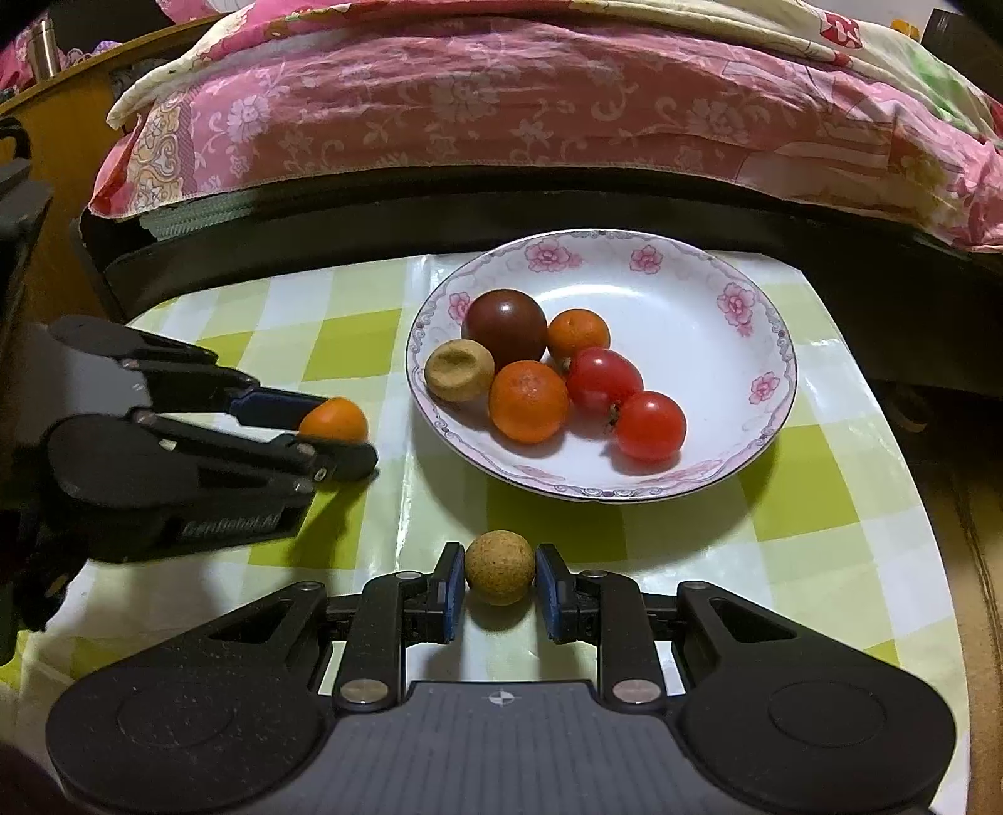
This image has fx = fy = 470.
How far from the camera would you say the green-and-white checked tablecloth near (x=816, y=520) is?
It's 16.7cm away.

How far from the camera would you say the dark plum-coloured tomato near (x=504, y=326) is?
It's 20.1cm away.

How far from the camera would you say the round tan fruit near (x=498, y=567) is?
It's 13.5cm away.

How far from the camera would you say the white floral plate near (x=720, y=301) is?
It's 22.5cm away.

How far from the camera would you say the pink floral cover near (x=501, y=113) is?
It's 24.2cm away.

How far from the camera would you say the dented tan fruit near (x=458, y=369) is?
It's 18.7cm away.

